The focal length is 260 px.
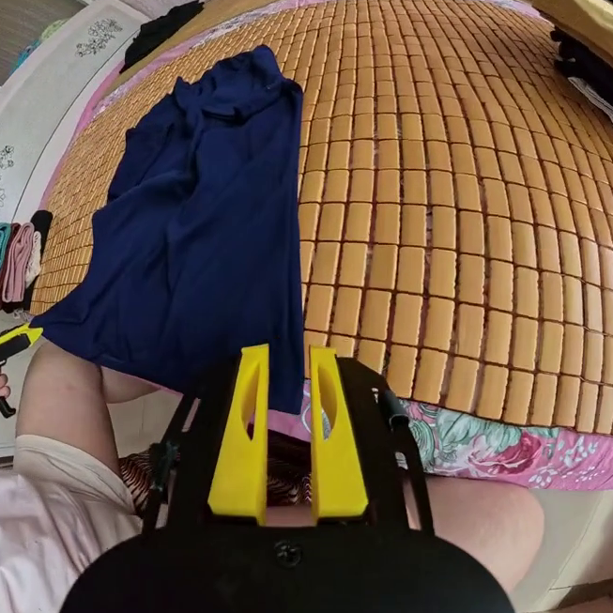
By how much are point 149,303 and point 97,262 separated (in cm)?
13.0

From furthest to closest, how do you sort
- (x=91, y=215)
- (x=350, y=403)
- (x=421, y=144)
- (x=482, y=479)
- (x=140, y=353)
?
(x=91, y=215), (x=140, y=353), (x=421, y=144), (x=482, y=479), (x=350, y=403)

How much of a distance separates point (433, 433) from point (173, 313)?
22.8 centimetres

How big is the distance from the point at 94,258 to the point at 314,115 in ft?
1.019

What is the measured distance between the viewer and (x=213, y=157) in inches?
9.33

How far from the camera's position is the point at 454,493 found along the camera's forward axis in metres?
0.139

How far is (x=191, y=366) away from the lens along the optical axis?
20.9cm

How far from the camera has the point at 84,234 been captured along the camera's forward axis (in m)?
0.346

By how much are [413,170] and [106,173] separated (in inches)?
20.15

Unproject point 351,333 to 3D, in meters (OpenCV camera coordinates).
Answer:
(0.029, 0.017, 0.167)

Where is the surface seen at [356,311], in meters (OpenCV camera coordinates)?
(0.032, 0.003, 0.170)

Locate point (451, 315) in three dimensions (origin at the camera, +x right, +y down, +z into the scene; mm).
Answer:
(89, 3, 149)

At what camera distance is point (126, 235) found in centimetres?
26.8

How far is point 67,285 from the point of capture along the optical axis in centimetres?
33.6

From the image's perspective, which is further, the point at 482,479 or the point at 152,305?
the point at 152,305

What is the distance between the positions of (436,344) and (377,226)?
0.087 m

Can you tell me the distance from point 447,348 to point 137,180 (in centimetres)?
41.2

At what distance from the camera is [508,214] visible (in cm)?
14.7

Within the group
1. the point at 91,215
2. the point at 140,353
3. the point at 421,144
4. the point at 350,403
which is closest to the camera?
the point at 350,403

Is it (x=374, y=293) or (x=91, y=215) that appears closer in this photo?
(x=374, y=293)

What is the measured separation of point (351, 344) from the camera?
166 millimetres

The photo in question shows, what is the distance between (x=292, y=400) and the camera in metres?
0.173

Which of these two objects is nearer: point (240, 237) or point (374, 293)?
point (374, 293)
